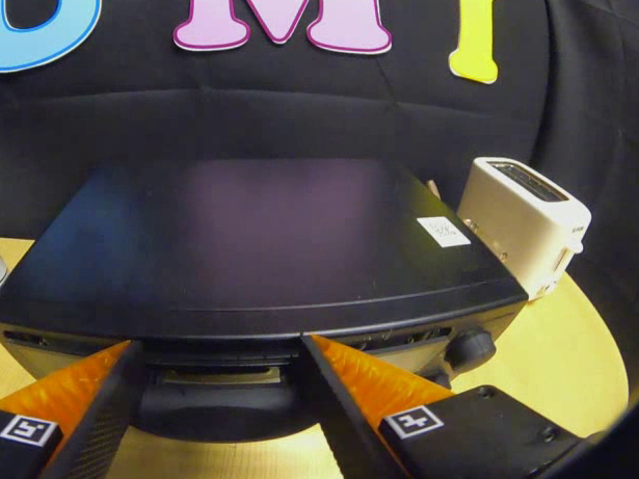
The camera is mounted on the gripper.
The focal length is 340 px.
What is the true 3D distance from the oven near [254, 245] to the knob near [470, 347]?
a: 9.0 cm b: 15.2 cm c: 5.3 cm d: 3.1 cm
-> b
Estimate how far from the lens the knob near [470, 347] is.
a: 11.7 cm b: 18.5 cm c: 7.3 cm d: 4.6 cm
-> b
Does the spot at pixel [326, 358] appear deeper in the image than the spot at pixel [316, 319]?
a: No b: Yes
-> a
